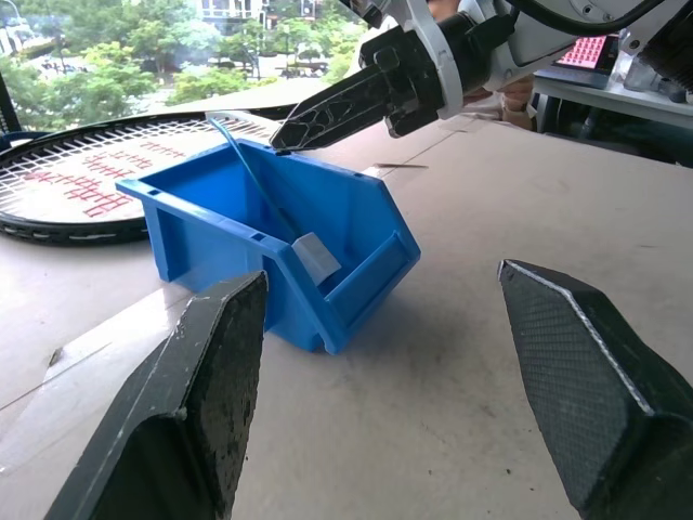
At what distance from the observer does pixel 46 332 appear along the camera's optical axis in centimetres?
26.5

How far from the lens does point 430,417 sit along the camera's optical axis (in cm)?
23.3

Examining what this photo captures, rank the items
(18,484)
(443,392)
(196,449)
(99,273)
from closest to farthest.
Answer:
(196,449) < (18,484) < (443,392) < (99,273)

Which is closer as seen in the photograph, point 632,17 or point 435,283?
point 632,17

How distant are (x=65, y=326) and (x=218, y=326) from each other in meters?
0.26

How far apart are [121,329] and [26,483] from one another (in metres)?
0.10

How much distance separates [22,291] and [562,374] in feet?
1.12

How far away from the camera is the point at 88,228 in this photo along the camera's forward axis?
0.33m

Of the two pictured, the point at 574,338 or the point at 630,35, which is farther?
the point at 630,35

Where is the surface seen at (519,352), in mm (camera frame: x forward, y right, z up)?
(98, 39, -21)

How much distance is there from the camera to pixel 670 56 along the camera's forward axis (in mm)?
260

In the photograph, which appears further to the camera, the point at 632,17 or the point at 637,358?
the point at 632,17

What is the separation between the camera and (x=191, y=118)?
55.1cm

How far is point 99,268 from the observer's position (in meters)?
0.32

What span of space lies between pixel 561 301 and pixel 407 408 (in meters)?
0.18

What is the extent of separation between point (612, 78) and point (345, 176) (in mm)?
1237

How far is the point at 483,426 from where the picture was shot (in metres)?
0.23

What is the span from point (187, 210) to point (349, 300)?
97mm

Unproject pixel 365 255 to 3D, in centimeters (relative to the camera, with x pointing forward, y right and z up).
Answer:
(28.2, 1.2, 0.4)

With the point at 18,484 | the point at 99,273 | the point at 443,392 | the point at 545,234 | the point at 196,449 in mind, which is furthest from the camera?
the point at 545,234

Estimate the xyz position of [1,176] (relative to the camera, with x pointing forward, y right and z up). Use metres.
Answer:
(0.403, -0.330, 0.081)

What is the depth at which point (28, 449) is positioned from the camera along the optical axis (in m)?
0.20

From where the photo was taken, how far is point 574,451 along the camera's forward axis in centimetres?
7.1
